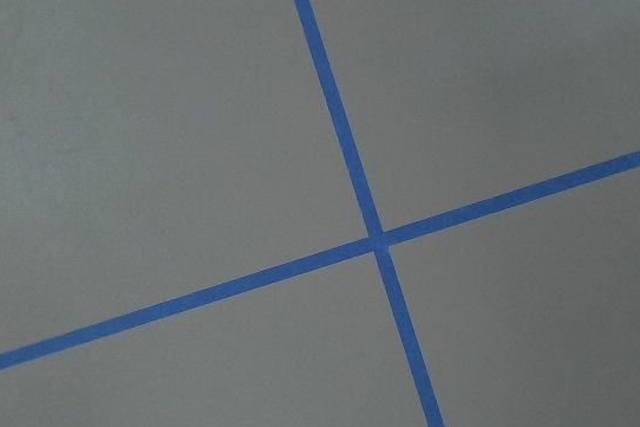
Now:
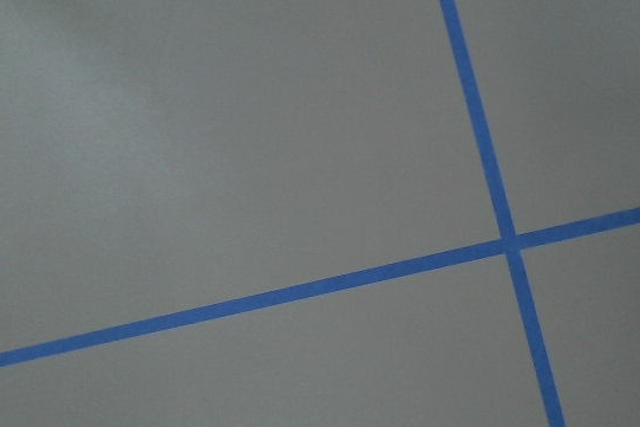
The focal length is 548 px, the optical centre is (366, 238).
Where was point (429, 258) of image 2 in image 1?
[299, 261]
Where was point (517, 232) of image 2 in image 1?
[384, 229]
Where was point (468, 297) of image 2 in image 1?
[340, 297]
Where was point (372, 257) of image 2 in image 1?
[242, 264]
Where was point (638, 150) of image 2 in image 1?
[494, 140]
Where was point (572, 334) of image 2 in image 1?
[442, 325]
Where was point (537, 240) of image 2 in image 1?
[404, 236]
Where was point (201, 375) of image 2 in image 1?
[75, 400]
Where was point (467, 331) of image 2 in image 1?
[341, 332]
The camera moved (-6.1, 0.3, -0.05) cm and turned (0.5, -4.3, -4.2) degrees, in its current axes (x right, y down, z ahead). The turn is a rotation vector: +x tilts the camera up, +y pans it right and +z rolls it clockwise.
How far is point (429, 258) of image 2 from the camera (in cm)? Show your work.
In image 1: (299, 261)
Lens distortion: small
Without the rotation = (299, 261) rotated by (-0.5, 4.3, 4.2) degrees = (339, 262)
Disparity in x = 339 - 429 = -90 px
Pixels from centre = 339 - 366 = -27 px
Depth = (focal length * move right - pixels from centre * move ahead) / disparity = (548 * (-6.1) - (-27) * (-0.05)) / (-90) = (-3342.8 - 1.35) / (-90) = -3344.15 / (-90) = 37.2 cm
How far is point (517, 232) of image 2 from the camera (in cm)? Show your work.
In image 1: (384, 229)
Lens distortion: small
Without the rotation = (384, 229) rotated by (-0.5, 4.3, 4.2) degrees = (426, 237)
Disparity in x = 426 - 517 = -91 px
Pixels from centre = 426 - 366 = 60 px
Depth = (focal length * move right - pixels from centre * move ahead) / disparity = (548 * (-6.1) - 60 * (-0.05)) / (-91) = (-3342.8 - (-3)) / (-91) = -3339.8 / (-91) = 36.7 cm
